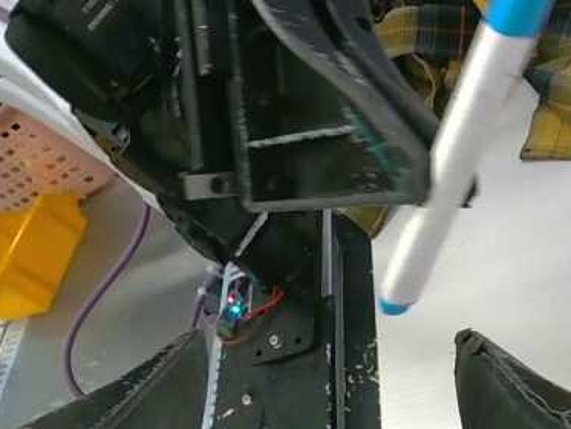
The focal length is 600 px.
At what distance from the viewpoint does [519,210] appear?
0.440m

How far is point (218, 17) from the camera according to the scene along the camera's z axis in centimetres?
21.3

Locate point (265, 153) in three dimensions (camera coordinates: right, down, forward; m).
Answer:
(-0.006, -0.021, 0.211)

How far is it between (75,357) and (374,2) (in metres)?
0.494

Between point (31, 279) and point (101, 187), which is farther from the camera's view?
point (101, 187)

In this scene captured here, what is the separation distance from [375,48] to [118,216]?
2.185 feet

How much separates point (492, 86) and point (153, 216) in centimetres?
65.5

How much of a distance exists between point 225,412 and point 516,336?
0.245m

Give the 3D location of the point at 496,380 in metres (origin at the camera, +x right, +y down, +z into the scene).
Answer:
(0.039, 0.031, 0.106)

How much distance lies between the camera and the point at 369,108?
0.565 ft

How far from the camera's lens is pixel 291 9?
199 mm

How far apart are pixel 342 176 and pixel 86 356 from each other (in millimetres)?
560

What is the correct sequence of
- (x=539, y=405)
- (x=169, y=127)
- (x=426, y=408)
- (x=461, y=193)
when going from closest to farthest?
(x=539, y=405), (x=461, y=193), (x=169, y=127), (x=426, y=408)

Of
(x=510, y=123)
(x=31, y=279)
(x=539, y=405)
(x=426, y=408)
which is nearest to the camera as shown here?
(x=539, y=405)

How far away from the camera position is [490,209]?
1.500 feet

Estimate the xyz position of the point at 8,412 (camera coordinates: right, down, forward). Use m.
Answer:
(-0.317, 0.228, 0.693)

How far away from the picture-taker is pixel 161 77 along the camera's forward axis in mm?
295

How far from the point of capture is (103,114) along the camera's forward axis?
1.027ft

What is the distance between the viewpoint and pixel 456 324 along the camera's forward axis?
1.359ft

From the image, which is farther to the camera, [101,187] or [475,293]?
[101,187]

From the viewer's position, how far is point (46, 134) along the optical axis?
2.644 ft

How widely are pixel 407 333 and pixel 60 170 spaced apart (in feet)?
1.950

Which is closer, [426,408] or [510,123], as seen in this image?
[426,408]
